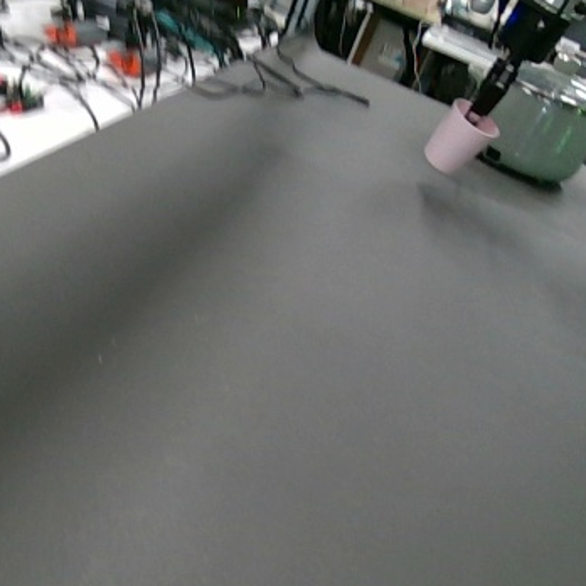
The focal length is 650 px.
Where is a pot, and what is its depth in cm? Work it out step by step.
Position in the image: (551, 118)
Endpoints: (524, 173), (582, 85)
Size in the image = sqrt((582 - 524)**2 + (173 - 85)**2) = 105 px
True size ~ 18.2 cm
Depth = focal length * true size / size in the image = 650 * 18.2 / 105 = 112.7 cm
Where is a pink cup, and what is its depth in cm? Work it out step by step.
Position in the image: (457, 138)
Endpoints: (437, 169), (472, 123)
Size in the image = sqrt((472 - 437)**2 + (169 - 123)**2) = 58 px
True size ~ 9.1 cm
Depth = focal length * true size / size in the image = 650 * 9.1 / 58 = 102.0 cm
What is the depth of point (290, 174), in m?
0.861
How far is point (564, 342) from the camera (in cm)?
72.6
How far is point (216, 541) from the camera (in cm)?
38.3
